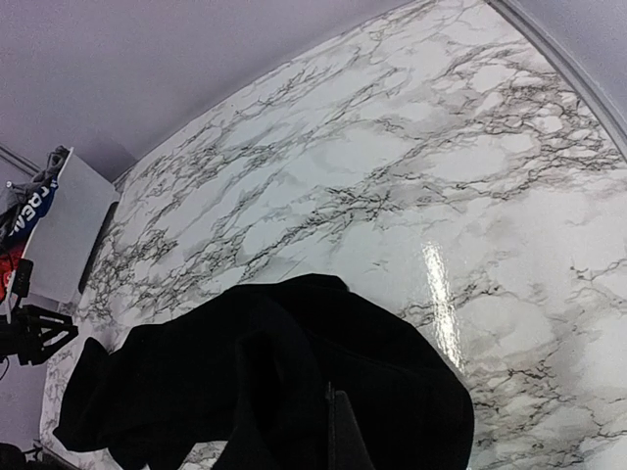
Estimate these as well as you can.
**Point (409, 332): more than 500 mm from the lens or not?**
No.

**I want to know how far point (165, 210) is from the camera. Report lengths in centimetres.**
54.5 cm.

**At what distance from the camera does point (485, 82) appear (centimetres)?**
31.8 cm.

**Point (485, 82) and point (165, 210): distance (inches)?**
20.3 in.

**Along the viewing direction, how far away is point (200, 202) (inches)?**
19.4 in.

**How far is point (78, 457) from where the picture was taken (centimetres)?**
41.0 cm.

